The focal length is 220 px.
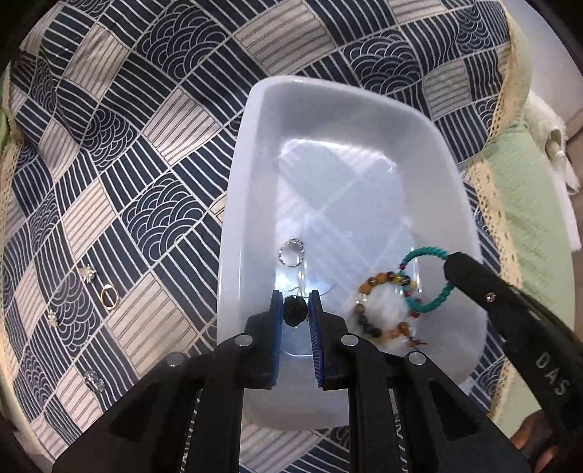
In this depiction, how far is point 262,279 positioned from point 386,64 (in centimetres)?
24.2

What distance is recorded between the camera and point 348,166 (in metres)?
0.238

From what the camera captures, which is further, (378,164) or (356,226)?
(378,164)

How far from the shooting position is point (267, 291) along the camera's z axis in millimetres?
160

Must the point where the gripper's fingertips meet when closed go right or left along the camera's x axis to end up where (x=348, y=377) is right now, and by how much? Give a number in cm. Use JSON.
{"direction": "right", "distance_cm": 2.0}

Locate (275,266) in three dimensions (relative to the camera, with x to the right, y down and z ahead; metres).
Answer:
(-0.013, 0.020, 0.189)

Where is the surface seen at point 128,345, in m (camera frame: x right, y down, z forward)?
(-0.144, 0.092, 0.145)

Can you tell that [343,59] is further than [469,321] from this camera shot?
Yes

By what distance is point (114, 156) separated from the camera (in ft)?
0.641

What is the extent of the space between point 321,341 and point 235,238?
0.237 ft

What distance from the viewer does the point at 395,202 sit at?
0.235 meters

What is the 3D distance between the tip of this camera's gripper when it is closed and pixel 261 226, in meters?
0.061

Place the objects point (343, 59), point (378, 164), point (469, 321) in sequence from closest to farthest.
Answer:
1. point (469, 321)
2. point (343, 59)
3. point (378, 164)

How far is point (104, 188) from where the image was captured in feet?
0.602

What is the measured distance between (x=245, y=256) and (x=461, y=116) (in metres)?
0.326

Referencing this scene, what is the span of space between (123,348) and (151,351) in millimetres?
32

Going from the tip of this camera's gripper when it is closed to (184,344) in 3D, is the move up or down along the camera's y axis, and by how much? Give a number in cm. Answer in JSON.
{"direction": "down", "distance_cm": 4.9}

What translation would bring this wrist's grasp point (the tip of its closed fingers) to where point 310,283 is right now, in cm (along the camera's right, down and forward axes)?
(1.7, 0.1, 6.1)

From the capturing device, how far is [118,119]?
0.577 ft

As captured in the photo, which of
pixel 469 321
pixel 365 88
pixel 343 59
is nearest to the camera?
pixel 469 321

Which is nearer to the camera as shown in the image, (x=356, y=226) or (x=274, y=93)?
(x=274, y=93)

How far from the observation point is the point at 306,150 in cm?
23.5

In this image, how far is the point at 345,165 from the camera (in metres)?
0.238

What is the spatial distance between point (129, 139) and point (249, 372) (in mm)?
279

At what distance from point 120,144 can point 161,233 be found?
142 mm

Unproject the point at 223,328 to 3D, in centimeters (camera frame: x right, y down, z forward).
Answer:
(-3.5, 4.5, 10.8)

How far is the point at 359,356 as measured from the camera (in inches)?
2.71
